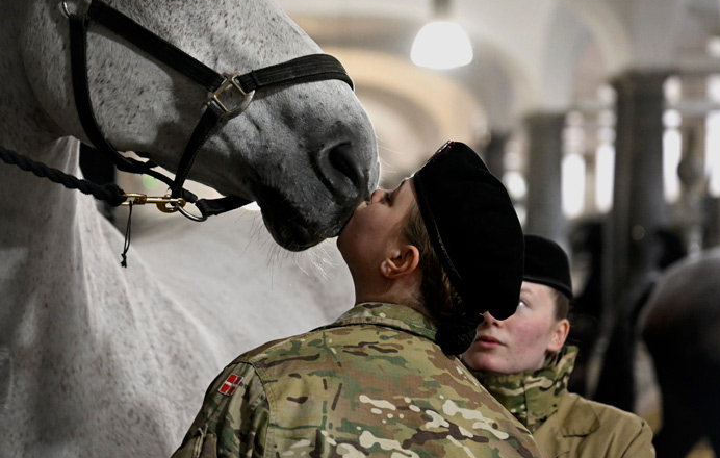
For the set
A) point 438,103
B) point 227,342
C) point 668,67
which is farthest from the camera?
point 438,103

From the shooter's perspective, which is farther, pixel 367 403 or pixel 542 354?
pixel 542 354

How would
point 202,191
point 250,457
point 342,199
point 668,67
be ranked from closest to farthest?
point 250,457 < point 342,199 < point 202,191 < point 668,67

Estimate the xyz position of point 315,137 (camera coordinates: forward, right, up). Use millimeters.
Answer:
(1659, -71, 145)

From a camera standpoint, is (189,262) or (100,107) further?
(189,262)

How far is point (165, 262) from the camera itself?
2868mm

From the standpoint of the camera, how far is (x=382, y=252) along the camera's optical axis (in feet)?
5.32

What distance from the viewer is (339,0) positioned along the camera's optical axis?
59.3ft

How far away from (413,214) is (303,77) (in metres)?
0.29

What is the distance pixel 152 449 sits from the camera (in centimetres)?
197

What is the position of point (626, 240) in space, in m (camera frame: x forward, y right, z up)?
(12.58, 3.20, -0.14)

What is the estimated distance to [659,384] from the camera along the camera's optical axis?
5.94 metres

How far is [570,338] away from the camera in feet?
8.86

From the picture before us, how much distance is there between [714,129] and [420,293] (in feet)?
102

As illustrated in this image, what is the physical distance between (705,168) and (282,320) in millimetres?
28763

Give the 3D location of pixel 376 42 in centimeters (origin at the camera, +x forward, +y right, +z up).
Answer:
(2173, 34, 391)

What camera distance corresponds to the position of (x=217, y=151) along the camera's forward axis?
1705 mm

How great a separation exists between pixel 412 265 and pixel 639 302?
5213mm

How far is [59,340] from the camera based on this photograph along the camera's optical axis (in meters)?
1.85

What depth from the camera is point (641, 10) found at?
13.2m

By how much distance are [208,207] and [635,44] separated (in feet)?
40.3

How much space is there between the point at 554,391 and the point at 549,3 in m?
15.9

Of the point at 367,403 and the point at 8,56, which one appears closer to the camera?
the point at 367,403
